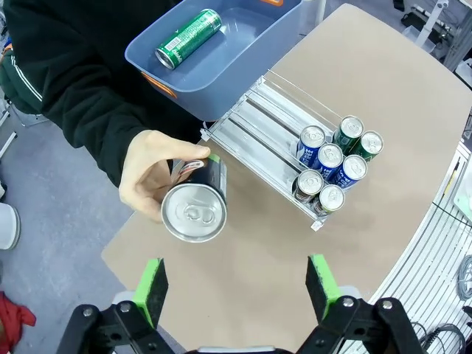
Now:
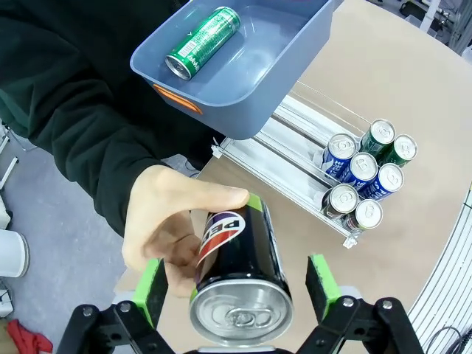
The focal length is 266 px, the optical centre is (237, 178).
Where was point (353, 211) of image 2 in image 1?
[318, 194]
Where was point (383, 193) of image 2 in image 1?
[347, 181]
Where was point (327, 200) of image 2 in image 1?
[296, 183]
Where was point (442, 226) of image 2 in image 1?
[408, 221]
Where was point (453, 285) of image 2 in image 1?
[420, 281]
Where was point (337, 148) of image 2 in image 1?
[308, 138]
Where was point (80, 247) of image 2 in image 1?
[70, 222]
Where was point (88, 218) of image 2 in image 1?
[80, 194]
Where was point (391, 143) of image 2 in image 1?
[359, 138]
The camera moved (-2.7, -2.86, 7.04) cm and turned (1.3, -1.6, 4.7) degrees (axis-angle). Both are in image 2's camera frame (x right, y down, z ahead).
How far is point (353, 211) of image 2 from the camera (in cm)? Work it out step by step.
Same point in image 1: (318, 194)
Lens distortion: too large to triangulate
Depth by eye: about 43.8 cm
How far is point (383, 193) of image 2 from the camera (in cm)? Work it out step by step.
Same point in image 1: (347, 181)
Lens distortion: too large to triangulate
Depth by eye: about 42.8 cm
